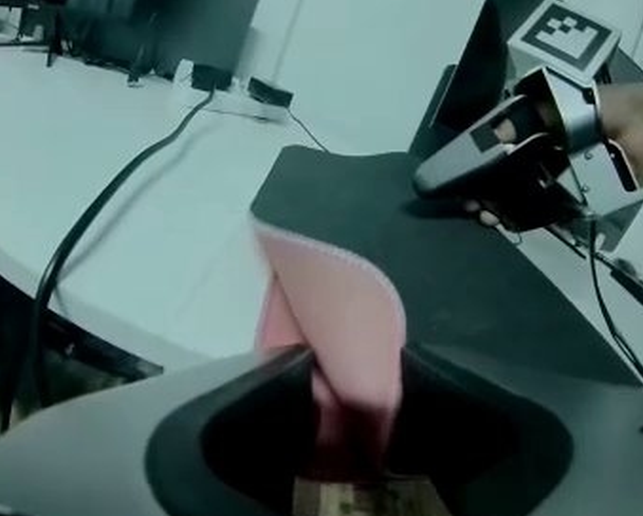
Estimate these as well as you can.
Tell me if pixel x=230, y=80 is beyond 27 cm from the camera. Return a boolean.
True

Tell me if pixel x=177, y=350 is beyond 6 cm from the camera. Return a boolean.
True

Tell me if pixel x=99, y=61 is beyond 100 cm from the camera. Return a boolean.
False

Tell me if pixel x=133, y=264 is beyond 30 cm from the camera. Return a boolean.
False

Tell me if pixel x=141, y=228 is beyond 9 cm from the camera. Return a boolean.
True

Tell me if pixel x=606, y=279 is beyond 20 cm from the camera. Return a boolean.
True

